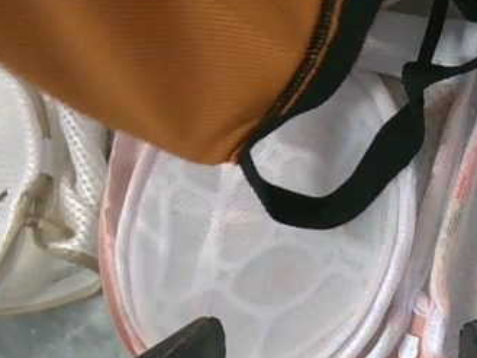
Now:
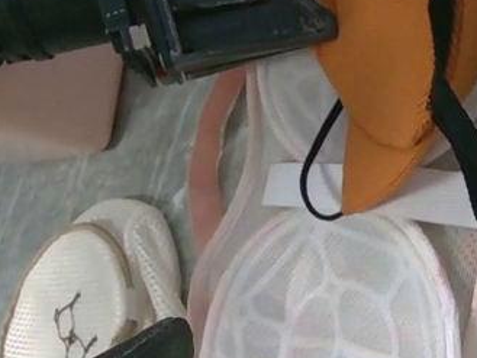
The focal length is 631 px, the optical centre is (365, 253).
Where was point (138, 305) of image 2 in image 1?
[54, 157]
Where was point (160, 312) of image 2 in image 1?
[79, 170]
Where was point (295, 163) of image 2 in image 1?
hidden
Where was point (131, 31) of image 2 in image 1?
moved
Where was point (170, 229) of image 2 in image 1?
hidden
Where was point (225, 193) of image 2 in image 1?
hidden
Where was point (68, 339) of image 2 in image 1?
out of view
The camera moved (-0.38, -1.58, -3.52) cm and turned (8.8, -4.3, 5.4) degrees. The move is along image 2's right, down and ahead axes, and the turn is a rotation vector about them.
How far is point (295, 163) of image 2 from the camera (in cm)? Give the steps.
In image 1: hidden, so can't triangulate
Depth by eye ~ 32.7 cm
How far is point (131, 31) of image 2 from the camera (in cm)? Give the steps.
In image 1: it moved, so can't triangulate
Depth by eye ~ 25.4 cm
